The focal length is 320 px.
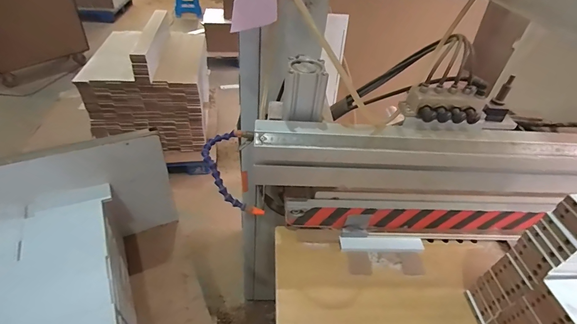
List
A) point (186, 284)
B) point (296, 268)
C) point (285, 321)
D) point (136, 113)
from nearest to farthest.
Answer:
point (285, 321), point (296, 268), point (186, 284), point (136, 113)

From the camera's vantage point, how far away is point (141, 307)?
2.826 ft

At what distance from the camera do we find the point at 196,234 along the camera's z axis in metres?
1.679

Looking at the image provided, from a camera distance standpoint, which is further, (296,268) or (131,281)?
(131,281)

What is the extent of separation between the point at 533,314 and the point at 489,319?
3.97 inches

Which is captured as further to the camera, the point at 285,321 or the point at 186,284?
the point at 186,284

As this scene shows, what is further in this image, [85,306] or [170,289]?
[170,289]

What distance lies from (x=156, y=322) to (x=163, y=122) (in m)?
1.241

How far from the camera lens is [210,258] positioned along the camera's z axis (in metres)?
1.609

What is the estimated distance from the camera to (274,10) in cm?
53.3

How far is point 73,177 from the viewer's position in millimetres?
826

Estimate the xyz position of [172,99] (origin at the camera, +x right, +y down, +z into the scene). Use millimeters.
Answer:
(-647, -351, 1763)

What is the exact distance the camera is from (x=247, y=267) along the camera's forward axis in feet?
4.111

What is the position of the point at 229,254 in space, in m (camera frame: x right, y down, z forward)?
(-0.299, 0.468, 1.609)

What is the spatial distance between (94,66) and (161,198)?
119.5 centimetres

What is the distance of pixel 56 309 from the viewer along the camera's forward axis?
2.084ft

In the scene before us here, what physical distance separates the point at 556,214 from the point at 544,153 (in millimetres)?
139

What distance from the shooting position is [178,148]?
1.975 meters

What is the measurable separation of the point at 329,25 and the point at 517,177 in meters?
1.367

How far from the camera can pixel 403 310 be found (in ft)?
1.795

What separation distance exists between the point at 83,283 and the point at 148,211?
0.345 metres

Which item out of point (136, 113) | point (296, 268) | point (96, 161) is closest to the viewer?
point (296, 268)

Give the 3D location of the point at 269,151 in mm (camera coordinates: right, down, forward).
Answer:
(-31, -17, 502)
